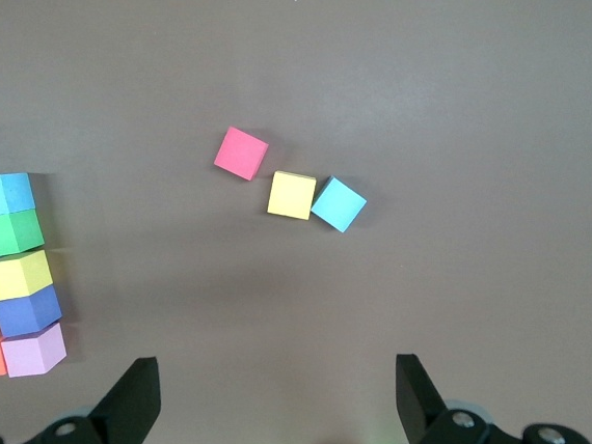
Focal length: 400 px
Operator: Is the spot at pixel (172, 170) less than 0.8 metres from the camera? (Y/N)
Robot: Y
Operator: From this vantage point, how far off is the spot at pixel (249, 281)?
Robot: 0.676 metres from the camera.
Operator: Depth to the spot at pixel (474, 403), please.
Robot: It's 0.700 metres away.
